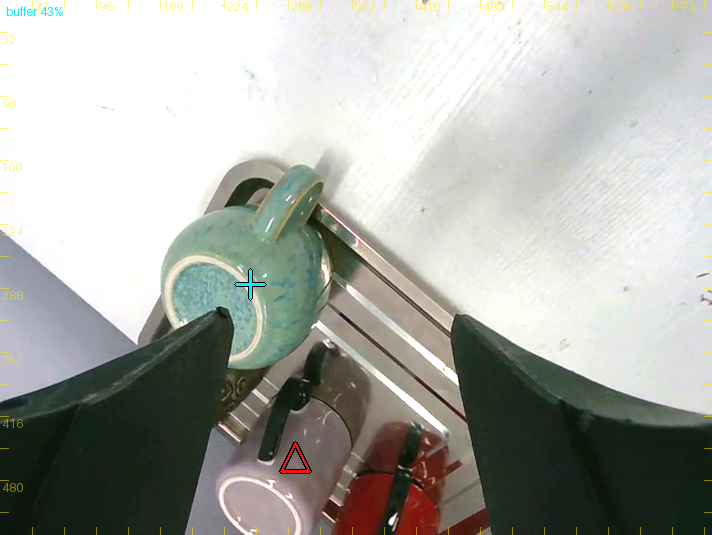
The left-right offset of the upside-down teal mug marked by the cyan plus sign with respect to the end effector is 5.4 centimetres left.
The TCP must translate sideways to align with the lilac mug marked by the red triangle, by 3.8 centimetres left.
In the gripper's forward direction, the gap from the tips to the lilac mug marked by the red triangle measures 1.6 centimetres.
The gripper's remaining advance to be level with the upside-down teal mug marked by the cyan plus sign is 6.9 centimetres.
